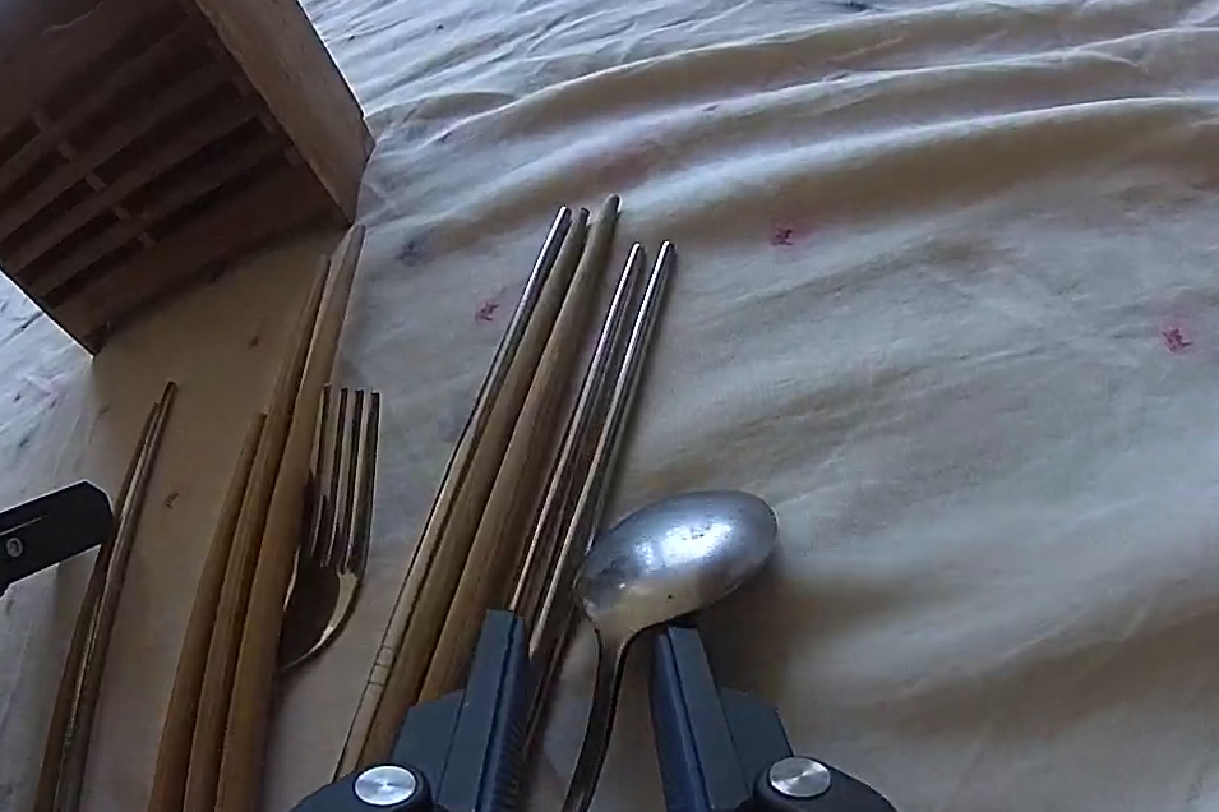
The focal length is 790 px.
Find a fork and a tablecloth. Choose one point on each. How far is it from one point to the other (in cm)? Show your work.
Fork: at (336, 502), depth ≈ 16.9 cm
Tablecloth: at (1012, 195), depth ≈ 15.4 cm
Difference across the image ≈ 16.8 cm
Depth difference = 16.9 − 15.4 = 1.5 cm
Total distance = √(difference across the image² + depth difference²) = √(16.8² + 1.5²) = 16.9 cm
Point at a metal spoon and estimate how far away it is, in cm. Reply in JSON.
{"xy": [674, 547], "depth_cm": 12.7}
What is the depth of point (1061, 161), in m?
0.153
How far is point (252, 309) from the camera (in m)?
0.245
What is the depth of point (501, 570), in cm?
14.9
